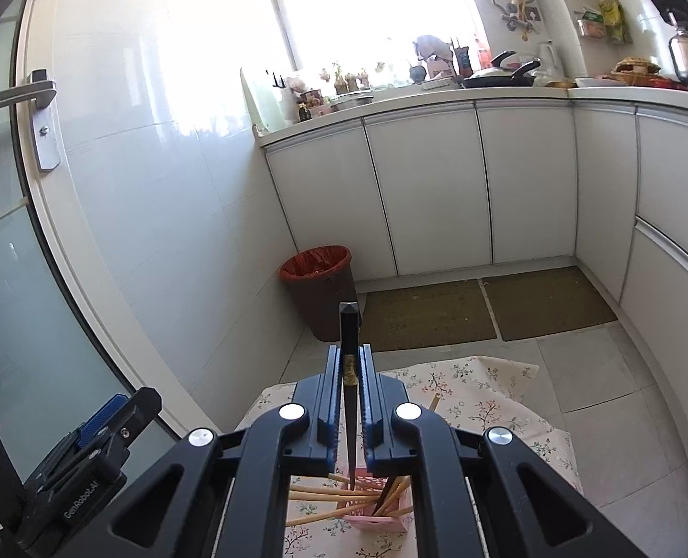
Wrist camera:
the black chopstick seen at [348, 335] depth estimate = 4.7 inches.
the basket seen at [379, 521] depth estimate = 9.6 inches.
point [300, 193] depth estimate = 43.6 inches.
point [466, 364] depth estimate = 19.5 inches.
